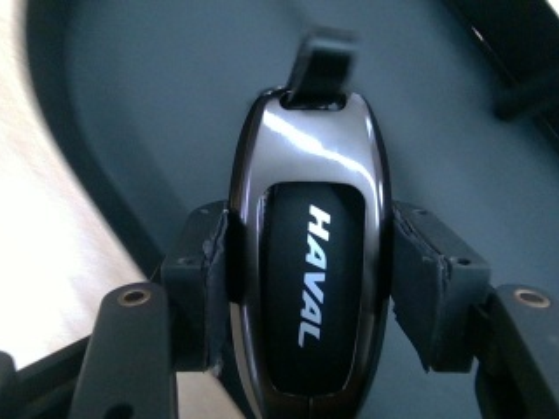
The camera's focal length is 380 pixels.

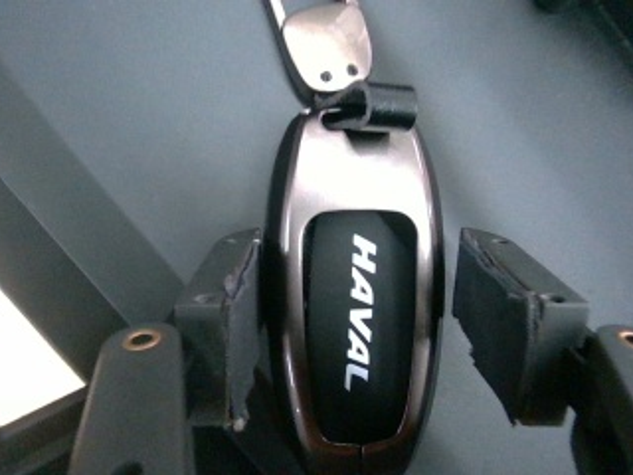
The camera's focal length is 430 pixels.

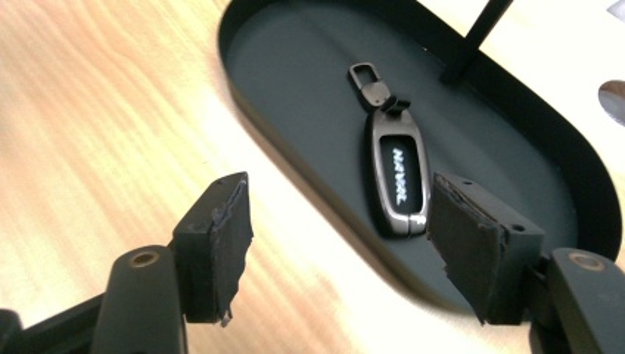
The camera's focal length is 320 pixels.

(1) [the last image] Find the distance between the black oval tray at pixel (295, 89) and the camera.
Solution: Approx. 24.1 centimeters.
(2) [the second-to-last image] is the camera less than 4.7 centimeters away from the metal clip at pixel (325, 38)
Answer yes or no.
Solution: No.
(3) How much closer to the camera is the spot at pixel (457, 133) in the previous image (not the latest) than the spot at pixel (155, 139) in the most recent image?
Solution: 10.6 centimeters.
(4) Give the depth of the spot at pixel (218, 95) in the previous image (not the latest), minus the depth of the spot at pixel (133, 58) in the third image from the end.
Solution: -4.0 centimeters.
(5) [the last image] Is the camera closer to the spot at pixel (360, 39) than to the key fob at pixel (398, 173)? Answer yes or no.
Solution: No.
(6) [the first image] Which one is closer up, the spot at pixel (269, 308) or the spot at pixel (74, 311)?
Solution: The spot at pixel (269, 308).
